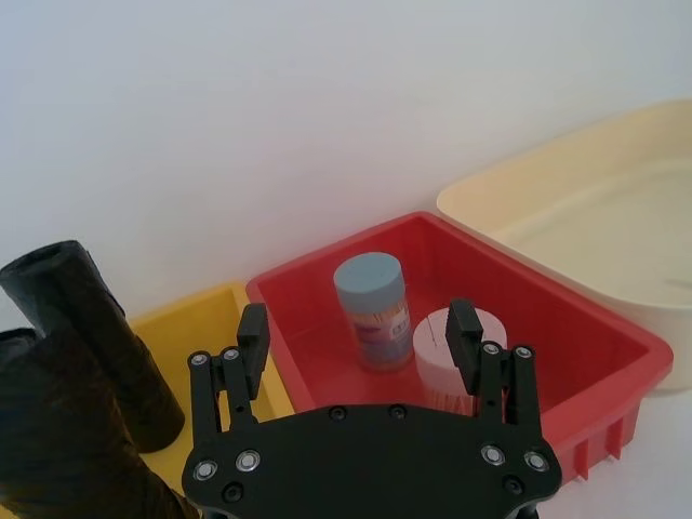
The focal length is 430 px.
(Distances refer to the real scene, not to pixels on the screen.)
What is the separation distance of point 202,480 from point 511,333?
0.890ft

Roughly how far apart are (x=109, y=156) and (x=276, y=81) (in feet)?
0.462

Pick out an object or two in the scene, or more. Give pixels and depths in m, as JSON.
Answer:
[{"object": "garbage bag", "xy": [49, 434], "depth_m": 0.167}, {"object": "slimmer black roll", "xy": [103, 336], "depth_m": 0.270}]

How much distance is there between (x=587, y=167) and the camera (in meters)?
0.492

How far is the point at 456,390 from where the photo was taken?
0.221m

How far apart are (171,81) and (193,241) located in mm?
126

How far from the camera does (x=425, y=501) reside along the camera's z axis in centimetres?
9.5

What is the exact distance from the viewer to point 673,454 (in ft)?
0.754

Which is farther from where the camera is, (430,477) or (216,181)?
(216,181)

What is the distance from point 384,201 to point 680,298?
0.260 meters

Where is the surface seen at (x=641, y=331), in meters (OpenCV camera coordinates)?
(0.158, 0.037, 0.225)

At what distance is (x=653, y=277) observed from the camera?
0.353 m

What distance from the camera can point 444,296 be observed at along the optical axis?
39.1cm

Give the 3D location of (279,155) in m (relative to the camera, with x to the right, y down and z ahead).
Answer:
(-0.057, -0.092, 0.369)

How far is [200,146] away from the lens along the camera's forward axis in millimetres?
337

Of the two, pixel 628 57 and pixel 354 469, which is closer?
pixel 354 469

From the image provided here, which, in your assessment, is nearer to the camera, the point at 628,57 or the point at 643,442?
the point at 643,442

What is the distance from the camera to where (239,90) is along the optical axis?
0.336m
